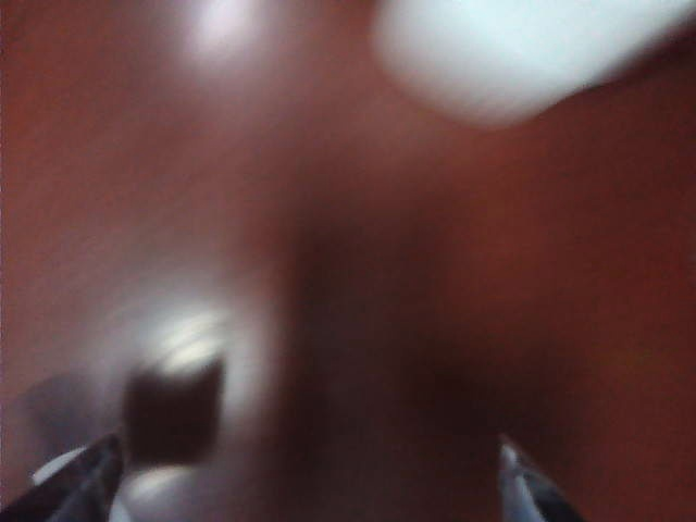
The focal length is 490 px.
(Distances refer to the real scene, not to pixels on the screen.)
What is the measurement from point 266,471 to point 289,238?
84 millimetres

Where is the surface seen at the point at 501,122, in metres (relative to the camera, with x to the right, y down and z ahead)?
(0.061, -0.059, 0.210)

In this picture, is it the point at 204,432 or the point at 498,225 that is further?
the point at 498,225

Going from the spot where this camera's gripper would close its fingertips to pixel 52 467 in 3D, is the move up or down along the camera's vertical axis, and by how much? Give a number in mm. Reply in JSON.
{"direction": "down", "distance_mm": 30}

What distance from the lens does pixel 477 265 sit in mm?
198

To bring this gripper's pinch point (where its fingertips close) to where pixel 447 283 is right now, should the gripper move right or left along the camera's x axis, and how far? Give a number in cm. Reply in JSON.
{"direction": "right", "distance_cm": 4.5}

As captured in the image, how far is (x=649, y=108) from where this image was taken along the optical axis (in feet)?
0.73

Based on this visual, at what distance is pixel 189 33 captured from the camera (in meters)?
0.19

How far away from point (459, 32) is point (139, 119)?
0.408 ft

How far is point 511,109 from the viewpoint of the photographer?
0.686 feet

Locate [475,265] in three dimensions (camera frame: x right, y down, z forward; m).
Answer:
(0.047, 0.001, 0.198)

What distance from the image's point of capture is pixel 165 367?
0.17 meters

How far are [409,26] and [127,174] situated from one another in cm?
12.6

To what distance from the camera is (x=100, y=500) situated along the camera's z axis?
8.2 centimetres

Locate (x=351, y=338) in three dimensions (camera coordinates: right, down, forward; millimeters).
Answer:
(-2, 29, 185)

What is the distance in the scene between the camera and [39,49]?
7.20 inches

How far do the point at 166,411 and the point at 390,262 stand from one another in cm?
9.7

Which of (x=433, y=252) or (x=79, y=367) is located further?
(x=433, y=252)

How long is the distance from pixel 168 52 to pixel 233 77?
0.03 metres

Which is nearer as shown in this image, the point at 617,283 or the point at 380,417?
the point at 380,417

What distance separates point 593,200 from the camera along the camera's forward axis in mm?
211

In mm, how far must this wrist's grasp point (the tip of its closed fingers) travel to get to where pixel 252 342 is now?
90

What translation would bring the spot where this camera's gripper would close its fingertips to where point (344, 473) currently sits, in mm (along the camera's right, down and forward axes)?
(5, 38, 83)

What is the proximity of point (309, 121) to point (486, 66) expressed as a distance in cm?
7.4

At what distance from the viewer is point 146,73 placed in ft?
0.62
